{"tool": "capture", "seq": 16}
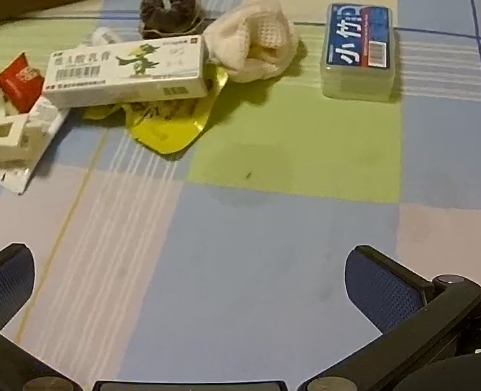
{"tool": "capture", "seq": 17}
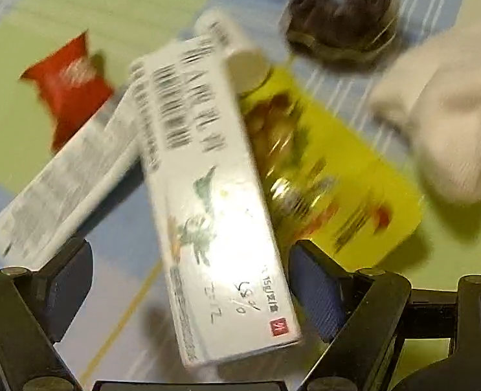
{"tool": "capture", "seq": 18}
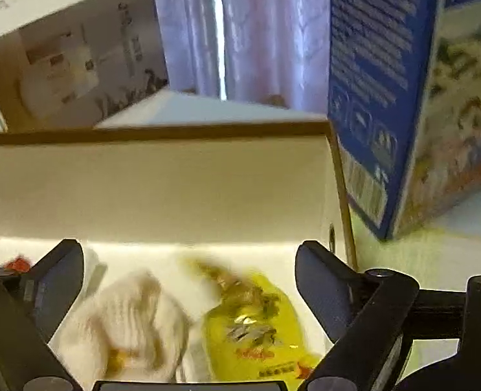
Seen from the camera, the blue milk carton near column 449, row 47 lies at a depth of 24.0 centimetres.
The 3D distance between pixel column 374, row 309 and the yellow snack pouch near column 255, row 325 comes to 19.8 centimetres.
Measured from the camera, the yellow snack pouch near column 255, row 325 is 27.6 centimetres away.
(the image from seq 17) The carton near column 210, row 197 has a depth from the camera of 14.2 centimetres.
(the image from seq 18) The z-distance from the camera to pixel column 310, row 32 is 128.9 centimetres.
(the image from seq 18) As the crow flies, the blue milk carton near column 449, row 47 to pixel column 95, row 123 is 34.8 centimetres.
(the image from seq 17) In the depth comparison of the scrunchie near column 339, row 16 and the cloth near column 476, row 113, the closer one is the cloth.
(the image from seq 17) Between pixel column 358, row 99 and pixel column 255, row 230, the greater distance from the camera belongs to pixel column 358, row 99.
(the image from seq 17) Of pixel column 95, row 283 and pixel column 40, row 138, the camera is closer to pixel column 95, row 283.
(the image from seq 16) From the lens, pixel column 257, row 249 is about 30.6 centimetres away.
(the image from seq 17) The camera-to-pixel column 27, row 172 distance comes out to 24.1 centimetres.
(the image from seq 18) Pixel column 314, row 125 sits 27.4 centimetres from the camera.
